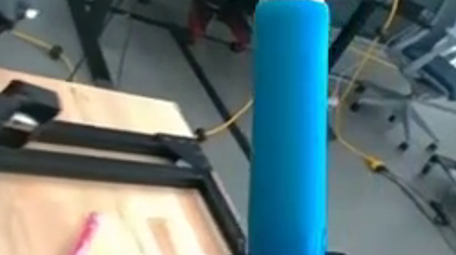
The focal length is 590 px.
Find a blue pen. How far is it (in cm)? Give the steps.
Position in the image: (290, 33)
Edges: (250, 205), (325, 206)
Apparent size = √((325 − 250)² + (206 − 205)²) = 75 px
True size ≈ 1.2 cm
Distance from the camera = focal length × true size / apparent size = 590 × 1.2 / 75 = 9.4 cm
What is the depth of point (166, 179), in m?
0.703
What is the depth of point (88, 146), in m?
0.678
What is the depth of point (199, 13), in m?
3.357
